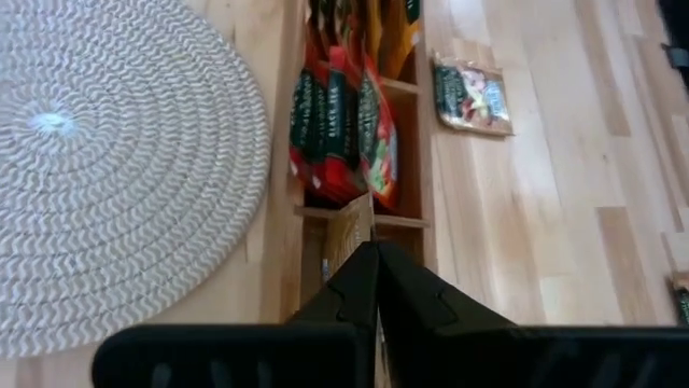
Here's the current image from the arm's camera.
* **the spot at pixel (200, 205) z distance from camera:** 177 millimetres.
* **est. distance the spot at pixel (347, 119) to the spot at pixel (436, 56):** 161 millimetres.
* **further back: the spot at pixel (436, 56) or the spot at pixel (405, 274):** The spot at pixel (436, 56).
* **distance from the spot at pixel (45, 308) to the spot at pixel (200, 205):** 74 millimetres.
* **Euclidean distance the spot at pixel (57, 211) to the spot at pixel (405, 274):** 160 millimetres.
* **farther of the spot at pixel (347, 119) and the spot at pixel (210, 119):** The spot at pixel (210, 119).
